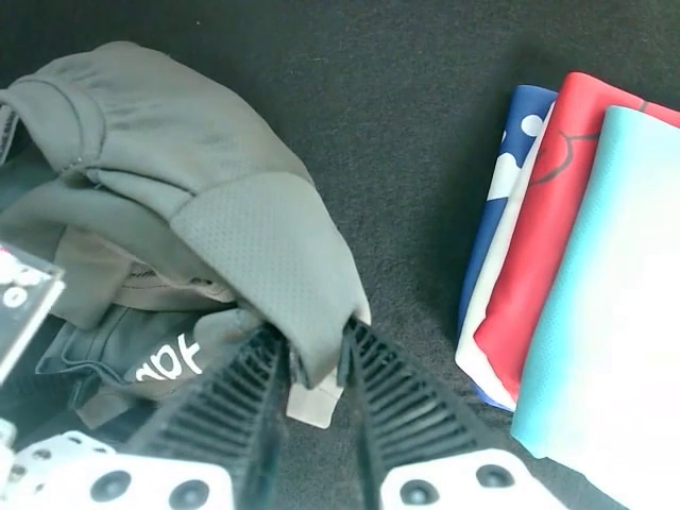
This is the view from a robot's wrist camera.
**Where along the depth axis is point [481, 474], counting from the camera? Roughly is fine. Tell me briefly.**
Point [481, 474] sits about 85 millimeters away.

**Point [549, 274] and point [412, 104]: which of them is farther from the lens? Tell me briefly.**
My answer is point [412, 104].

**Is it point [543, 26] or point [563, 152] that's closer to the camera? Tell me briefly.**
The closer one is point [563, 152].

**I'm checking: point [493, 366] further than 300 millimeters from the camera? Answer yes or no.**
no

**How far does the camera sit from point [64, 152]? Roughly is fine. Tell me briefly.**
It's about 140 millimeters away.

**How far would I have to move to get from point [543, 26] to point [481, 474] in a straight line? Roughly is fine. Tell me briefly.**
Somewhere around 231 millimeters.

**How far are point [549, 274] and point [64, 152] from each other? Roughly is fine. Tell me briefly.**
Approximately 169 millimeters.

